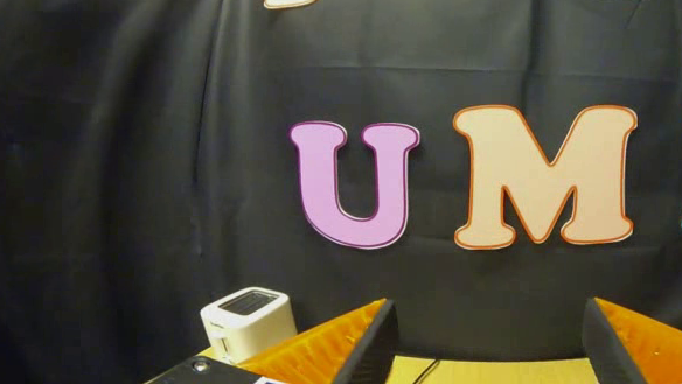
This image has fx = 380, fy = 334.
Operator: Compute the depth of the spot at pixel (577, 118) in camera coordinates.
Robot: 0.545 metres
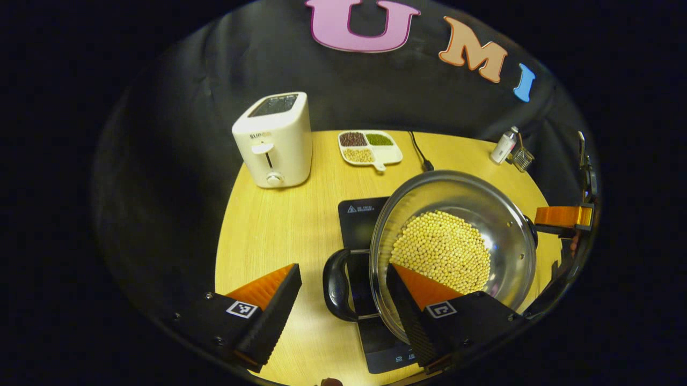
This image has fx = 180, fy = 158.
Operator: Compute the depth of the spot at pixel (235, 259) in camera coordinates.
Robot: 0.231 metres
